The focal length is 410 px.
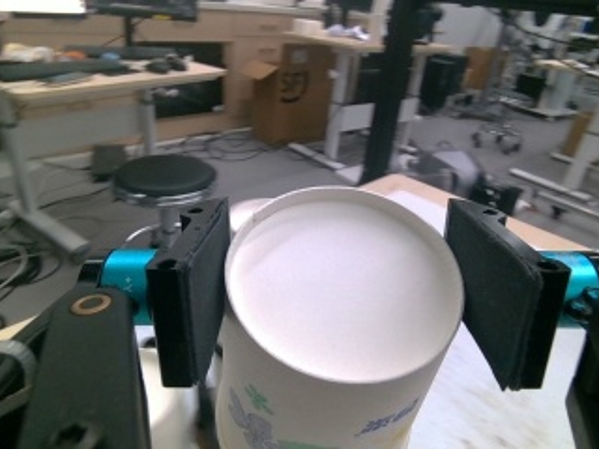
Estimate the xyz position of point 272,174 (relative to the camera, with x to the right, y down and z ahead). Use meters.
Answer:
(-0.158, -0.291, 2.394)

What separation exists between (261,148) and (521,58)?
3217 mm

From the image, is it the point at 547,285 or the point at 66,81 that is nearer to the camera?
the point at 547,285

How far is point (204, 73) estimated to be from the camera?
160.9 cm

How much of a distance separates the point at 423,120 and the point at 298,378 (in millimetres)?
4023

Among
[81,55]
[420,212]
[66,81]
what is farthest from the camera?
[81,55]

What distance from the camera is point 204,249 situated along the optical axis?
3.26 inches

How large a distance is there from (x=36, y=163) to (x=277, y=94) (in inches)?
57.18

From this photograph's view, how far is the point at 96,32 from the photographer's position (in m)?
2.112

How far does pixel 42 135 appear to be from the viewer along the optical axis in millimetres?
1663

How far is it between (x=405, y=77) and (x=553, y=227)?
1.270 meters

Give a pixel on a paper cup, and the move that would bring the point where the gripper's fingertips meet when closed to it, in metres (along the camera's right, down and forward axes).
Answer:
(341, 309), offset (-0.002, 0.010, -0.030)

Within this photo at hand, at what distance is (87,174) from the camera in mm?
2178

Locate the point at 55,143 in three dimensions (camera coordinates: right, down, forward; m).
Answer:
(-1.028, -0.343, 1.706)

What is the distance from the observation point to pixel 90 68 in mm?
1419

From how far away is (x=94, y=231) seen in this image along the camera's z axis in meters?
1.723

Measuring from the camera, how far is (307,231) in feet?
0.319

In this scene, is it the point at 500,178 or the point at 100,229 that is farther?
the point at 500,178
